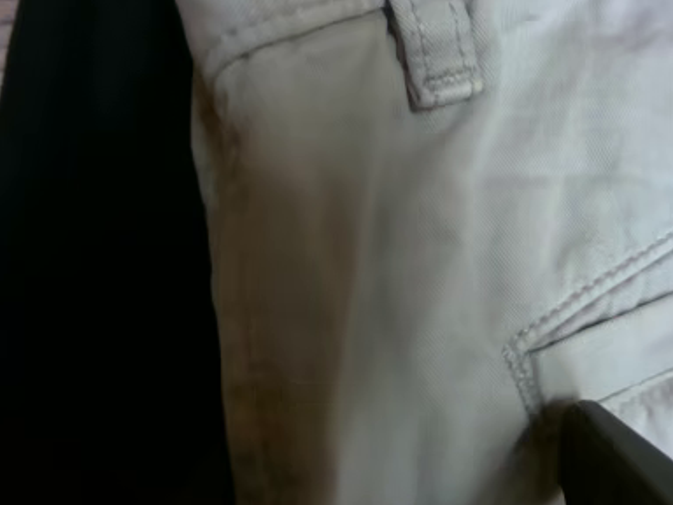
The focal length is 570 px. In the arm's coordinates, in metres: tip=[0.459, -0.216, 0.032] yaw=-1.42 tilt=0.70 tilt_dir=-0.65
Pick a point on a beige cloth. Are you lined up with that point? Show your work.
Beige cloth: pixel (535, 104)
Where the gripper would land if lowered straight down: (410, 431)
Gap right in the picture: about 0.014 m
Gap up in the picture: about 0.054 m
Picture right, in the arm's axes = (cos(yaw), sin(yaw)) = (cos(-1.42), sin(-1.42)) = (0.150, -0.989)
Picture up, in the arm's axes = (-sin(yaw), cos(yaw)) = (0.989, 0.150)
Move = gap right * picture right + gap up * picture up = 0.014 * (0.150, -0.989) + 0.054 * (0.989, 0.150) = (0.056, -0.006) m
New position = tip + move = (0.459, -0.216) + (0.056, -0.006) = (0.515, -0.222) m
Length of the move = sqrt(0.056^2 + (-0.006)^2) = 0.056 m
Lined up (within 0.02 m)? 0.056 >= 0.02, so no
